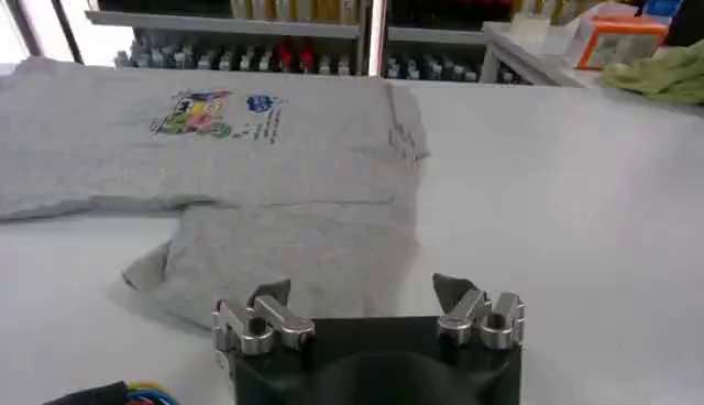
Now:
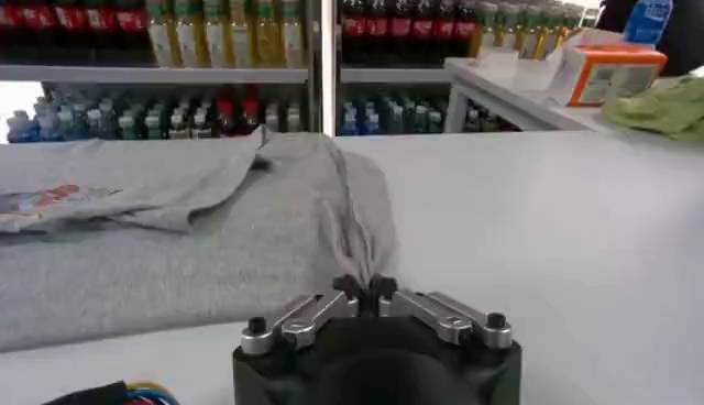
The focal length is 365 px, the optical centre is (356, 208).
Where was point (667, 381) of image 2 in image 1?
[563, 228]
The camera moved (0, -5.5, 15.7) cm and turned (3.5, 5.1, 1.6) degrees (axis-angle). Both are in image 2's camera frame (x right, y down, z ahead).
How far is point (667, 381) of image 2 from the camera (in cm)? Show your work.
Same point in image 1: (563, 228)
Lens distortion: small
Corrected for the turn = (563, 228) rotated by (-3.5, -5.1, -1.6) degrees = (524, 244)
Disparity in x = 524 - 667 = -143 px
Pixels from centre = 524 - 356 = 168 px
Depth = (focal length * move right - pixels from centre * move ahead) / disparity = (365 * 0 - 168 * 15.7) / (-143) = (0 - 2637.6) / (-143) = -2637.6 / (-143) = 18.4 cm
